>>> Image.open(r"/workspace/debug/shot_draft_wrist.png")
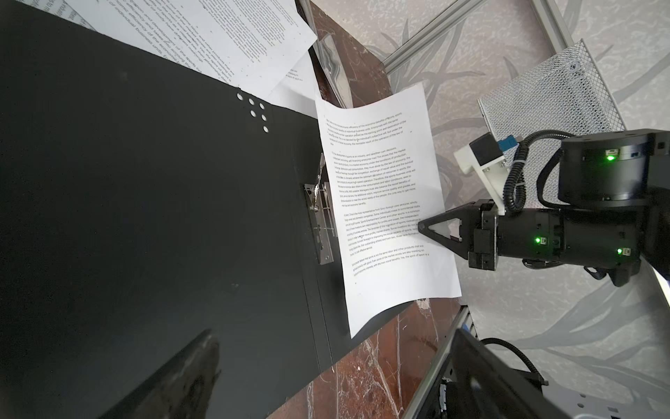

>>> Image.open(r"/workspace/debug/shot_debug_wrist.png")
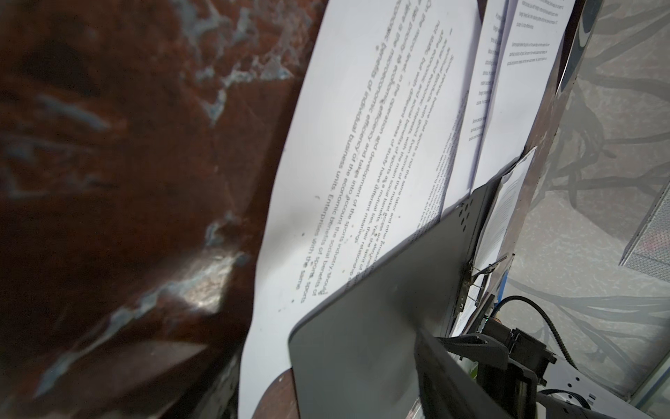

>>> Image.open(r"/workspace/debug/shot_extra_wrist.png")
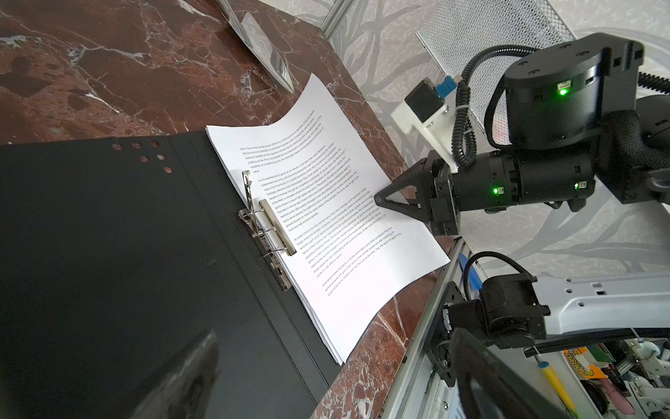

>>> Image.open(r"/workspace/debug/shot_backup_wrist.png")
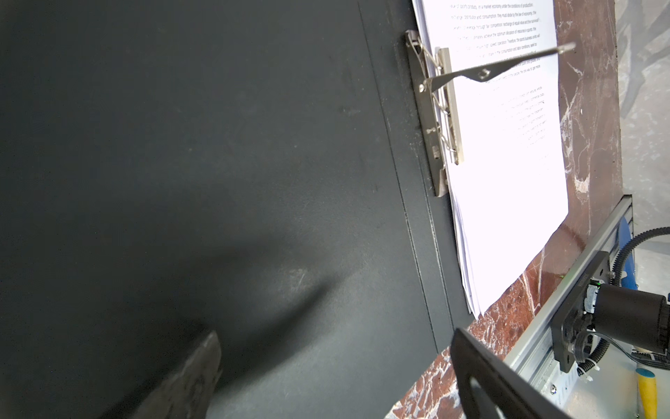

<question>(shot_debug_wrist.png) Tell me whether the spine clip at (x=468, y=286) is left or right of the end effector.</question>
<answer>Right.</answer>
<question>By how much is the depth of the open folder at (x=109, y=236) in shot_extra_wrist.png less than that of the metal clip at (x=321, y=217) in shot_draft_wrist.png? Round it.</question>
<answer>13 centimetres.</answer>
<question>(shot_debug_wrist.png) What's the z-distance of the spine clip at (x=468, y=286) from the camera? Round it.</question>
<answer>Roughly 32 centimetres.</answer>
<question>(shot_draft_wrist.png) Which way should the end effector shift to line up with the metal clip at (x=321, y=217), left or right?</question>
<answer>Left.</answer>
